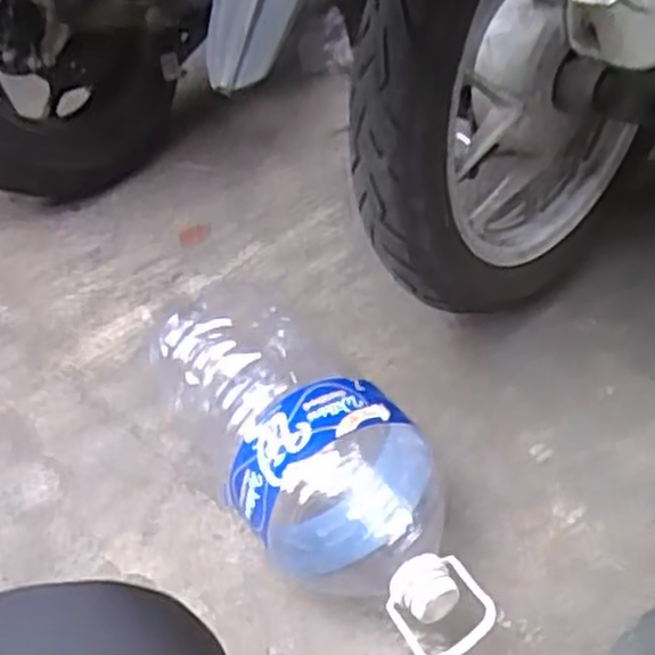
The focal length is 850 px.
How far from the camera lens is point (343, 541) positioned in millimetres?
800

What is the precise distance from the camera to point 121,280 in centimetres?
120.6

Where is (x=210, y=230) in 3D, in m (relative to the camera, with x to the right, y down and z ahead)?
(-0.177, -0.140, 1.330)

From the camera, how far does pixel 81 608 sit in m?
0.33

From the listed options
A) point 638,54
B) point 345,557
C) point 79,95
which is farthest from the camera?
point 79,95

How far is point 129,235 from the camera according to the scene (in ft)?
4.37

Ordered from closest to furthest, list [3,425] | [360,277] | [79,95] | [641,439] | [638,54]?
[638,54]
[641,439]
[3,425]
[360,277]
[79,95]

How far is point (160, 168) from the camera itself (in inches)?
56.93

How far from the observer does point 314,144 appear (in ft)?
4.84

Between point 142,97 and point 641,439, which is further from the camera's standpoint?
point 142,97

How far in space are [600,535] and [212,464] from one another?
1.314ft

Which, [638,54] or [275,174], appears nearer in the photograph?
[638,54]

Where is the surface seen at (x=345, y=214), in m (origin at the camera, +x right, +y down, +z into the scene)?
(0.026, -0.158, 1.290)

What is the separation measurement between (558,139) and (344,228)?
38.5 cm

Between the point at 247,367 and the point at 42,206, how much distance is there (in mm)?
733

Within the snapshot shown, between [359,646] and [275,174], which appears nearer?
[359,646]

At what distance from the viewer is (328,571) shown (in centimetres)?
78.8

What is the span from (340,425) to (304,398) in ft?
0.14

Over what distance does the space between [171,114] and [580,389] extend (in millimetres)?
848

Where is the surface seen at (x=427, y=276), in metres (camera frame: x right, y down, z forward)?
(0.100, -0.048, 0.873)

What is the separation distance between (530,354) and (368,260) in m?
0.27

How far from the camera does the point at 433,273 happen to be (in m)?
0.87

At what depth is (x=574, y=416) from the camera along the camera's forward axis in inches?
36.46
